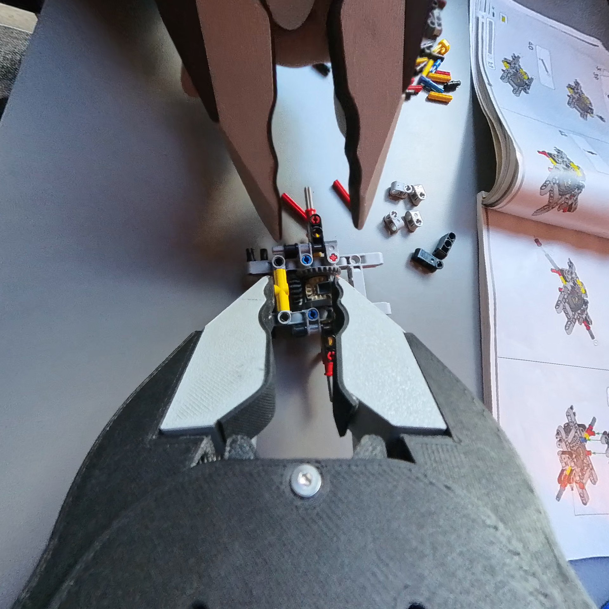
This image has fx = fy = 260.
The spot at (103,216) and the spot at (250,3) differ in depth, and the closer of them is the spot at (250,3).
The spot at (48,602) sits 3.9 cm from the camera.
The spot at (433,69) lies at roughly 23.0 cm from the camera.
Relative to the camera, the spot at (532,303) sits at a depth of 20.8 cm.
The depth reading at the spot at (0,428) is 12.5 cm.
